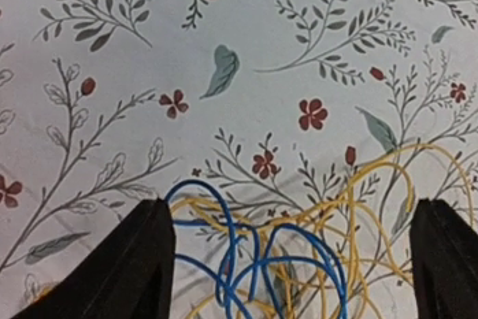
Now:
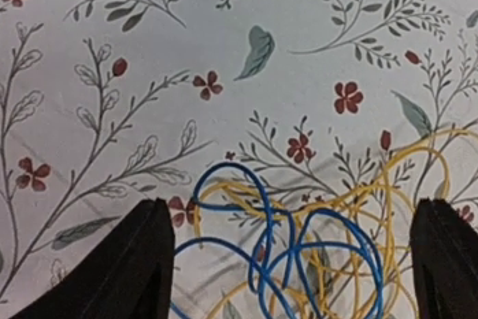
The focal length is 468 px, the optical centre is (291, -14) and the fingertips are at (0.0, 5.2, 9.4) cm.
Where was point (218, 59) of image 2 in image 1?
[184, 78]
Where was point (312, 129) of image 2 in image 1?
[277, 145]
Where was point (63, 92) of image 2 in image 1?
[33, 111]
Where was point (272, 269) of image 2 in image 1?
[238, 283]
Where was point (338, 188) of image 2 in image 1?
[304, 203]
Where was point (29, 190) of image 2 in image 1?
[2, 207]
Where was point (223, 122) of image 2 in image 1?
[189, 140]
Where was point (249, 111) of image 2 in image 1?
[215, 129]
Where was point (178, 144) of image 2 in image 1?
[146, 161]
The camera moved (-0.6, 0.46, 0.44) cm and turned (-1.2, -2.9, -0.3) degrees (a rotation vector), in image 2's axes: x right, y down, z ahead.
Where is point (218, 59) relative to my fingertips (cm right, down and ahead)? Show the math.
Match in image 1: (184, 78)
Lens distortion: small
Without the rotation = (184, 78) rotated by (1.2, 2.9, 0.3) degrees = (209, 66)
Shift in x = 209 − 218 = -9 px, too small to triangulate
Estimated depth ≈ 20.2 cm
Right of the camera = (x − centre x) × depth ÷ focal length = (218 − 291) × 20.2 ÷ 468 = -3.2 cm
Down from the camera = (y − centre y) × depth ÷ focal length = (59 − (-14)) × 20.2 ÷ 468 = 3.2 cm
From the fingertips = (right, down, depth) − fingertips = (-3.2, 3.2, 20.2) − (0.0, 5.2, 9.4) = (-3.2, -2.0, 10.8) cm
If I closed now, would that point be between the fingertips? no
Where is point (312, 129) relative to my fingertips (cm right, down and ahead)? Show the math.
Match in image 1: (277, 145)
Lens distortion: too large to triangulate
Estimated depth ≈ 20.7 cm
Right of the camera ≈ 1.0 cm
Down from the camera ≈ 6.5 cm
From the fingertips = (right, down, depth) − fingertips = (1.0, 6.5, 20.7) − (0.0, 5.2, 9.4) = (1.0, 1.3, 11.3) cm
If I closed now, would that point be between the fingertips? no
